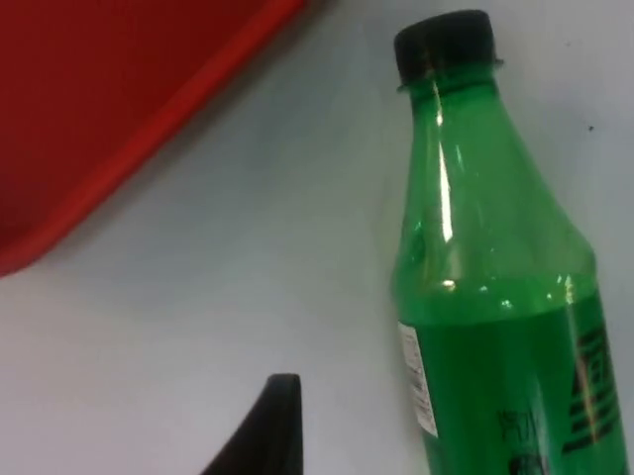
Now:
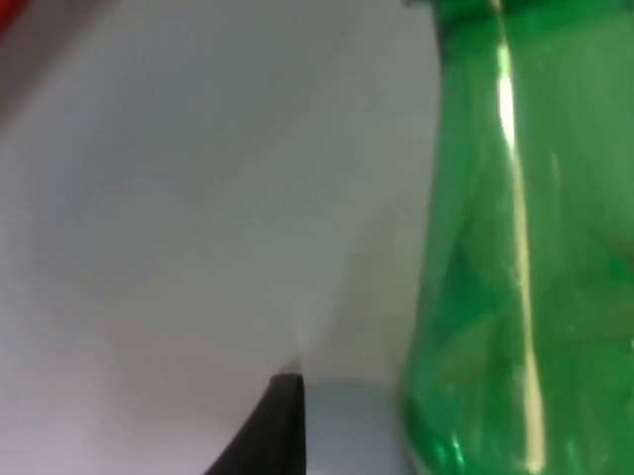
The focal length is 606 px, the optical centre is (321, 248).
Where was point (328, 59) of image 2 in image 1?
[354, 106]
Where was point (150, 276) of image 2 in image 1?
[257, 214]
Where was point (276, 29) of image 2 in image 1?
[329, 90]
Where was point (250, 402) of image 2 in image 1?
[305, 289]
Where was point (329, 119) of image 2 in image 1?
[354, 136]
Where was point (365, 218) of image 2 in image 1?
[371, 190]
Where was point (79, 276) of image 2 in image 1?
[222, 212]
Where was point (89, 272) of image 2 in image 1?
[227, 210]
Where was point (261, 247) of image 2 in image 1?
[315, 203]
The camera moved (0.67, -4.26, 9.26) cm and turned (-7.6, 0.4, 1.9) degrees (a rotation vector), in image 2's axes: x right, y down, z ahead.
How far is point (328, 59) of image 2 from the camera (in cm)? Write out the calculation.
In image 1: (354, 106)
Lens distortion: small
Corrected for the turn = (354, 106) rotated by (7.6, -0.4, -1.9) degrees = (345, 17)
Parallax in y = 17 - 59 = -42 px
Pixels from centre = 17 - 248 = -231 px
Depth = (focal length * move down - pixels from centre * move ahead) / parallax = (606 * (-4.26) - (-231) * 9.26) / (-42) = (-2581.56 - (-2139.06)) / (-42) = -442.5 / (-42) = 10.5 cm
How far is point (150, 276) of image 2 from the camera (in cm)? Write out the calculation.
In image 1: (257, 214)
Lens distortion: small
Corrected for the turn = (257, 214) rotated by (7.6, -0.4, -1.9) degrees = (249, 135)
Parallax in y = 135 - 276 = -141 px
Pixels from centre = 135 - 248 = -113 px
Depth = (focal length * move down - pixels from centre * move ahead) / parallax = (606 * (-4.26) - (-113) * 9.26) / (-141) = (-2581.56 - (-1046.38)) / (-141) = -1535.18 / (-141) = 10.9 cm
